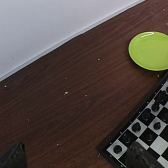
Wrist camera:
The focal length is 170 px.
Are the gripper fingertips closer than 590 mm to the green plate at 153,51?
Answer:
Yes.
